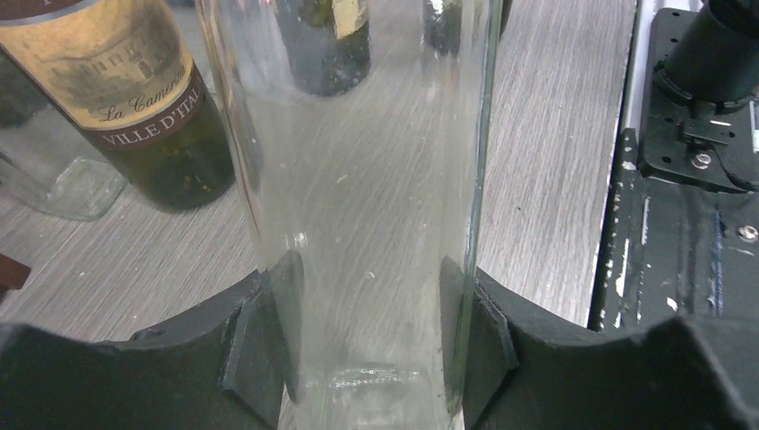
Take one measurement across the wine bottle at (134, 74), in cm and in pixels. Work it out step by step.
Actual span: about 7.0 cm
Opposite edges: (78, 128), (178, 34)
Span in the image = sqrt((178 - 78)^2 + (128 - 34)^2) = 137 px
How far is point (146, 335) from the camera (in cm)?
7.5
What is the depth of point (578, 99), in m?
0.315
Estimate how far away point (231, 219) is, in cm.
26.8
